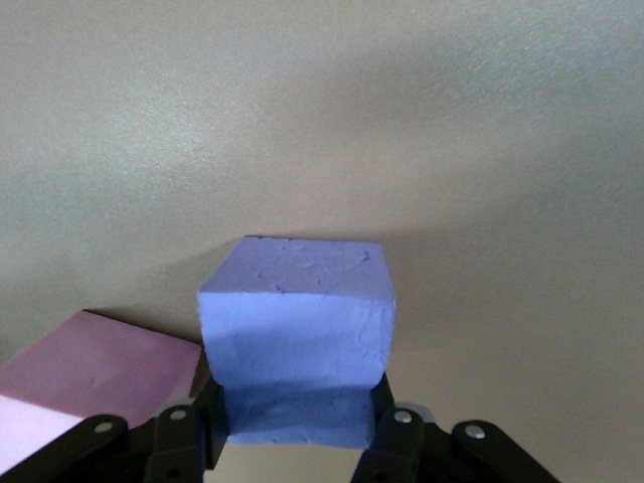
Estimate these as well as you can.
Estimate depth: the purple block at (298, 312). The depth is 12 cm.
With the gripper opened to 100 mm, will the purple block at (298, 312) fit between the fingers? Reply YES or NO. YES
